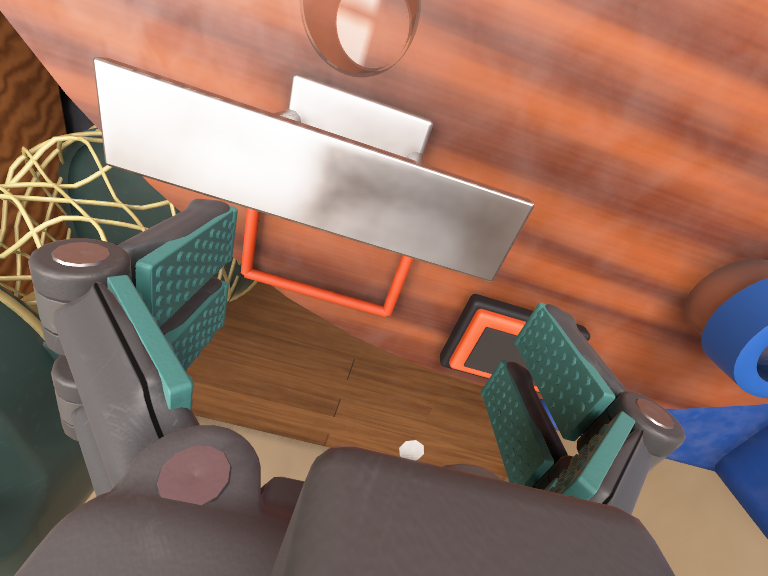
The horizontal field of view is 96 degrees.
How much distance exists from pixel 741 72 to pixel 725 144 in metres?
0.05

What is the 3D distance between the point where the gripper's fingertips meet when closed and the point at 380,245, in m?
0.07

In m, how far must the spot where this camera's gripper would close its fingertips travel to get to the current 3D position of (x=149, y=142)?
0.15

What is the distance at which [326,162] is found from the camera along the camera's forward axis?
0.570 ft

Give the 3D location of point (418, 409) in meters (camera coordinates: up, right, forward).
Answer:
(-0.551, 0.156, 1.577)

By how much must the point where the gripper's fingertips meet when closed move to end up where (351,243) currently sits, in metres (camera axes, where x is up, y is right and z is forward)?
(0.056, -0.031, 0.224)

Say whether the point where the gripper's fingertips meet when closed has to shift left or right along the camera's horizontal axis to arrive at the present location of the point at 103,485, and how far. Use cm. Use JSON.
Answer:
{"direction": "left", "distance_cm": 5.4}

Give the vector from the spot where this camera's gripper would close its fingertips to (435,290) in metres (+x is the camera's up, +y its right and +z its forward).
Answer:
(0.007, 0.060, 0.248)

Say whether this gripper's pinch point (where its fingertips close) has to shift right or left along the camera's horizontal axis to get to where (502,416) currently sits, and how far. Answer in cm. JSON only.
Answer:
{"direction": "right", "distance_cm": 4.8}

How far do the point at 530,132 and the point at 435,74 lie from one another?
94 millimetres

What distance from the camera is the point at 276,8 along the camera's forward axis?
263 millimetres

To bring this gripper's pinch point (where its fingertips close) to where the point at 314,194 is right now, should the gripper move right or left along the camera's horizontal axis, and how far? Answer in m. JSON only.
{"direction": "left", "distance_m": 0.034}

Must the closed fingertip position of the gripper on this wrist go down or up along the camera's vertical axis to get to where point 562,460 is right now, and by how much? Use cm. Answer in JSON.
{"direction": "down", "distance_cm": 4.4}

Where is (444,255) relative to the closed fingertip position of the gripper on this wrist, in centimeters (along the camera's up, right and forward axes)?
(2.8, 3.7, 6.1)

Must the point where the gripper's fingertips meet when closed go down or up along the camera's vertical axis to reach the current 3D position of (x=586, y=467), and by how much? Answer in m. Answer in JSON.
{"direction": "down", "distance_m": 0.025}

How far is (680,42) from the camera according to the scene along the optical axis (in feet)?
0.85

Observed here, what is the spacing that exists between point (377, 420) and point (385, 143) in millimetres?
1532

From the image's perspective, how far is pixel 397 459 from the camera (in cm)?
2.9

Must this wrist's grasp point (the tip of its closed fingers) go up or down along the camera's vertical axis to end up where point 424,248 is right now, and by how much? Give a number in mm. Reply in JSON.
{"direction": "up", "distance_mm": 32}

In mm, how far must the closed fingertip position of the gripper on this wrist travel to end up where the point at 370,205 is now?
72
